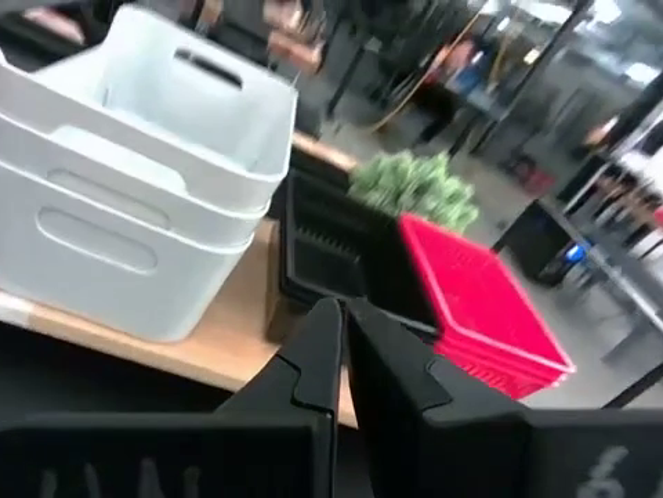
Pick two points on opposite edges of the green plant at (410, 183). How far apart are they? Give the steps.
Real size ≈ 13.9 cm
Opposite edges: (354, 170), (474, 198)
Apparent size = √((474 - 354)² + (198 - 170)²) = 123 px
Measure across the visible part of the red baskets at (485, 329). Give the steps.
Real size ≈ 17.7 cm
Opposite edges: (409, 214), (529, 395)
Apparent size = √((529 - 409)² + (395 - 214)²) = 217 px
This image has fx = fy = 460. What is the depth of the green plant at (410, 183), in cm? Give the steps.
Depth = focal length · real size / apparent size = 460 · 13.9 / 123 = 52.0 cm
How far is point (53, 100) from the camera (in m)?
0.180
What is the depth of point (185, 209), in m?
0.208
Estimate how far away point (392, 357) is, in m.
0.076
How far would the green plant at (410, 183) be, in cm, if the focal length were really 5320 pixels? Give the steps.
Depth = focal length · real size / apparent size = 5320 · 13.9 / 123 = 601.2 cm
